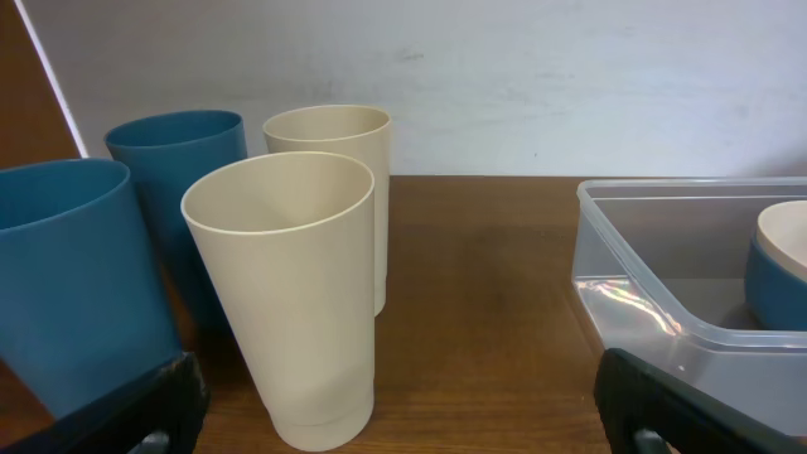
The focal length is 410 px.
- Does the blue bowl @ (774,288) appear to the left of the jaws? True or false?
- False.
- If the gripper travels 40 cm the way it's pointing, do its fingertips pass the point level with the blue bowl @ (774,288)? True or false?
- True.
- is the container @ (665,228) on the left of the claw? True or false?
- False.
